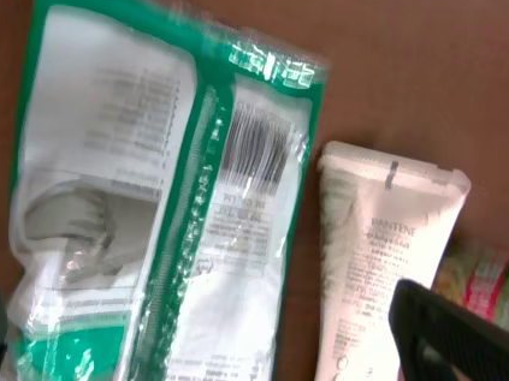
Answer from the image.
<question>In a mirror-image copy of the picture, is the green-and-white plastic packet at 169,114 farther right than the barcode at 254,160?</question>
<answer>Yes.</answer>
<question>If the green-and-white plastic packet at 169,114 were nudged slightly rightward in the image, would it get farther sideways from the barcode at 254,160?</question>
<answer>No.</answer>
